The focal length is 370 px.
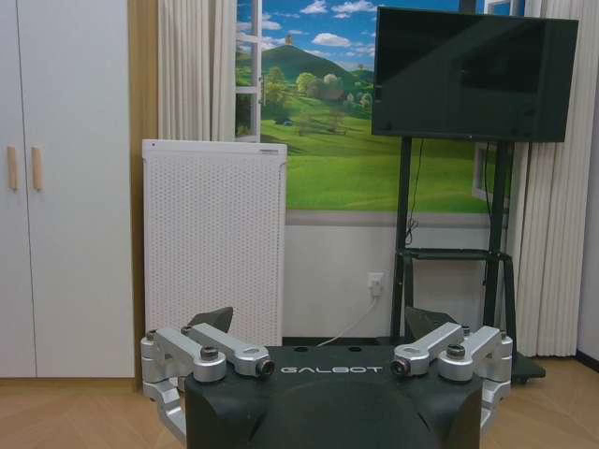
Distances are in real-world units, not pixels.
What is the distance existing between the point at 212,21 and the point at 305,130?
2.220ft

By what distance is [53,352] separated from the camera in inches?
59.04

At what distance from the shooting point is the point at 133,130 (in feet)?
4.770

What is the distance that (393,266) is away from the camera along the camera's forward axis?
2043mm

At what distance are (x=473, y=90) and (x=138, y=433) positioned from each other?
1.992m

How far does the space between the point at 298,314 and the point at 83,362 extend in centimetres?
104.0

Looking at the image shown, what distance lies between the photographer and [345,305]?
2.058 metres

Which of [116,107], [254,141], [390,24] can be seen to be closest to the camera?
[116,107]

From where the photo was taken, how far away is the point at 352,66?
6.263 feet

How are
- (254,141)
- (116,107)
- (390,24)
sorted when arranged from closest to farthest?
(116,107), (390,24), (254,141)

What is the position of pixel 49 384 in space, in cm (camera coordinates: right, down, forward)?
(-106.8, 66.0, 154.8)

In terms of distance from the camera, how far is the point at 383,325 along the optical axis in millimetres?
2080

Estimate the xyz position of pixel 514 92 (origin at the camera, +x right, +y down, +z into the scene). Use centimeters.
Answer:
(100.6, -64.9, 171.8)

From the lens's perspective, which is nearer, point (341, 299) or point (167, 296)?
point (167, 296)

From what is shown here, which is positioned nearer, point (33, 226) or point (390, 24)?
point (33, 226)

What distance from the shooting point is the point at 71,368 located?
151.2 cm

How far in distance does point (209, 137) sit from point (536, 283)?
1.850 metres

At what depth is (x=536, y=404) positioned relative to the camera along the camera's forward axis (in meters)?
1.573

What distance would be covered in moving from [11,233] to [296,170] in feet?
4.178

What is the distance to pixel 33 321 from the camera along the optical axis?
1480mm

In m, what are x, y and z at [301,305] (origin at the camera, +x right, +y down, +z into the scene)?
(0.006, 0.421, 2.049)

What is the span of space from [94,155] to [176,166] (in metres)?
0.327
